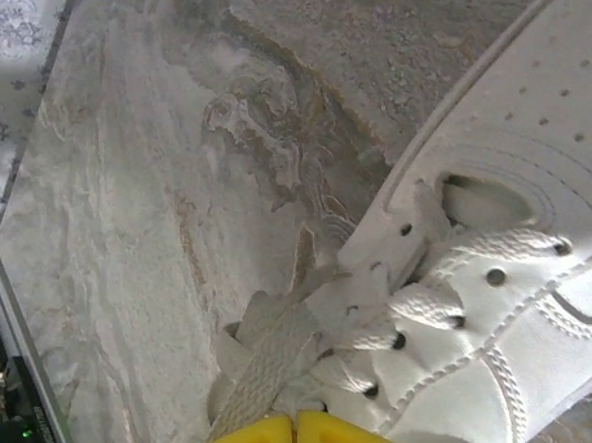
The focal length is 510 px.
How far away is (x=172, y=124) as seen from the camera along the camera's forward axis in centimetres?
35.2

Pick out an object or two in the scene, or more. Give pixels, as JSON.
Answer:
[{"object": "flat lace", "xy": [261, 359]}]

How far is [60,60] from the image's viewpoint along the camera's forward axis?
52.3cm

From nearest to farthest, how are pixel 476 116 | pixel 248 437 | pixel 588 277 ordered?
pixel 248 437, pixel 588 277, pixel 476 116

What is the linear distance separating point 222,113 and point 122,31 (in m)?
0.182

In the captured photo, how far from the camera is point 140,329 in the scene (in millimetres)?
339

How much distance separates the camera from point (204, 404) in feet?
0.922

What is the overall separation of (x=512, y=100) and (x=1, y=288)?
1.877 ft

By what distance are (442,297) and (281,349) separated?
39mm

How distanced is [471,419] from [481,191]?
0.053 meters

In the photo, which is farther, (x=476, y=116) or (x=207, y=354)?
(x=207, y=354)

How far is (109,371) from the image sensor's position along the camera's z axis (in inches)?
14.15

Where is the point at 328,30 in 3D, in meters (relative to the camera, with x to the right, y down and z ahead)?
(0.017, -0.097, 0.263)

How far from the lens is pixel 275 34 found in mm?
291

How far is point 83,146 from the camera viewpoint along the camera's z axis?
450mm

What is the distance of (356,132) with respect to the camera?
23.9 centimetres

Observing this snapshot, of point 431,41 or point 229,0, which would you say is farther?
point 229,0

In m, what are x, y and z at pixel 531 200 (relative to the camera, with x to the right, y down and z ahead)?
(0.050, -0.004, 0.108)
